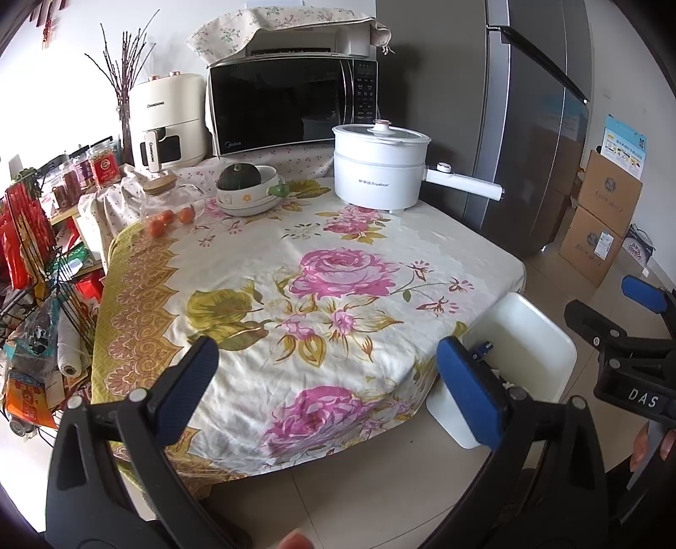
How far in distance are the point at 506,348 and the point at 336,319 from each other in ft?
1.424

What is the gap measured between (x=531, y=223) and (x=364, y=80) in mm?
774

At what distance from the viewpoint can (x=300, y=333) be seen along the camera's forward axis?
0.326 metres

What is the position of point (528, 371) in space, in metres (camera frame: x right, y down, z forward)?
(0.450, 0.235, 0.413)

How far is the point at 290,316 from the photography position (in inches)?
13.71

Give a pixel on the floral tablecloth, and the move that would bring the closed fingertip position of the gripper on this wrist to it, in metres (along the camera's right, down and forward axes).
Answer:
[330, 270], offset (0.006, -0.028, 0.289)

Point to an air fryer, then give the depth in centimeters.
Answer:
[164, 122], 52.3 centimeters

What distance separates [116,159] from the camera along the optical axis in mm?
570

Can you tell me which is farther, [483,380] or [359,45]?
[359,45]

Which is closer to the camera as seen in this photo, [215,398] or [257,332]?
[215,398]

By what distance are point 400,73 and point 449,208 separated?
50.7cm

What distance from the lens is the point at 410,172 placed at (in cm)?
51.9

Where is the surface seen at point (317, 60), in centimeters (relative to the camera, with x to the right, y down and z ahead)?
(-2.2, -51.8, 50.5)

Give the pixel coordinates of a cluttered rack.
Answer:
(33, 295)

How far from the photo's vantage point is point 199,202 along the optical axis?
62.3cm

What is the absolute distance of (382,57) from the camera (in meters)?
0.737

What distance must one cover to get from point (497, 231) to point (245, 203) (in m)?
0.707

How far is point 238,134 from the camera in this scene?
56.5 centimetres

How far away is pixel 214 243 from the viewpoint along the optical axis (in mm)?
490

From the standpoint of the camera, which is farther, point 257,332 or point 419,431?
point 419,431
